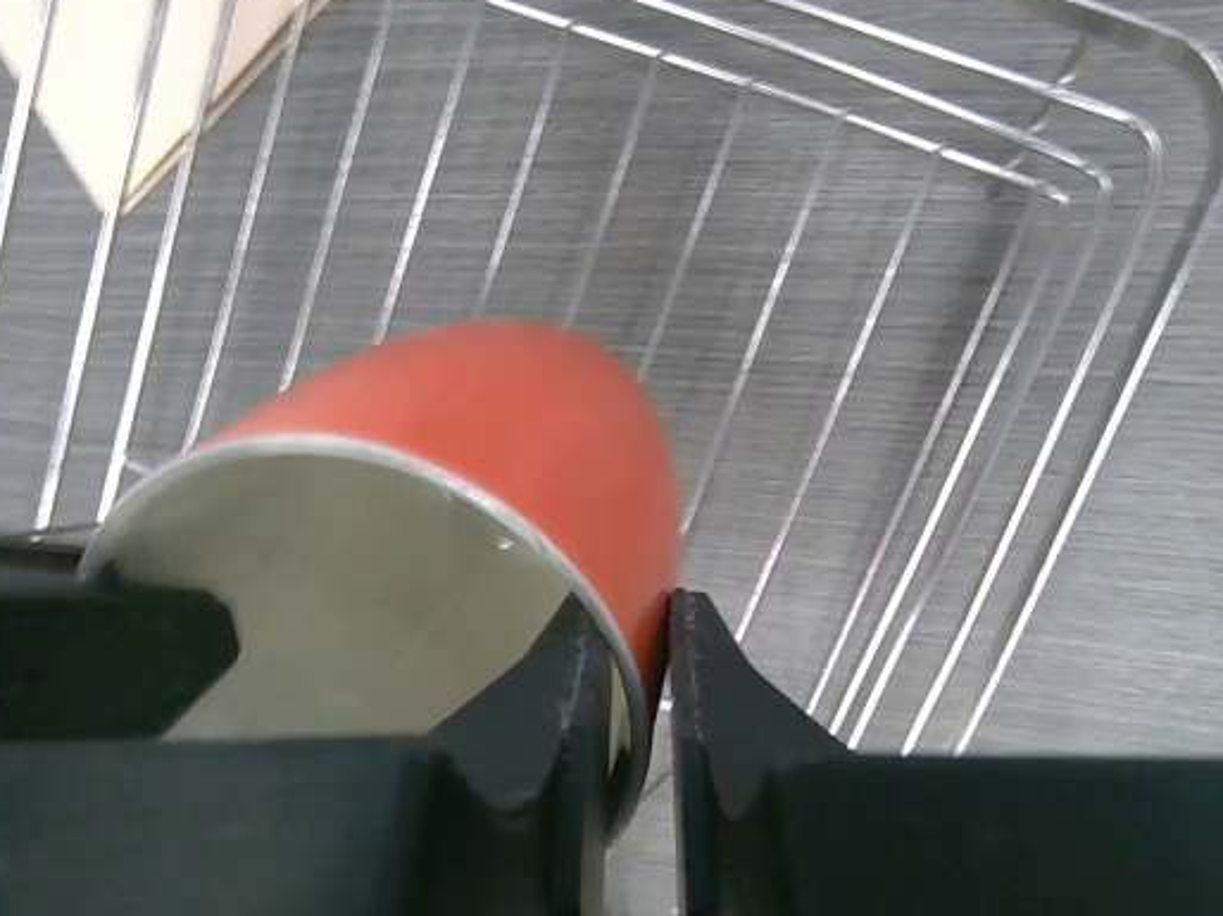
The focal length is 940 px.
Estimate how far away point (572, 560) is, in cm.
11.3
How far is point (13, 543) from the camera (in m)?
0.117
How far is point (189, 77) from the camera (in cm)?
35.3
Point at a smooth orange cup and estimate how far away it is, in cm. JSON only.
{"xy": [422, 598], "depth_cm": 19.0}
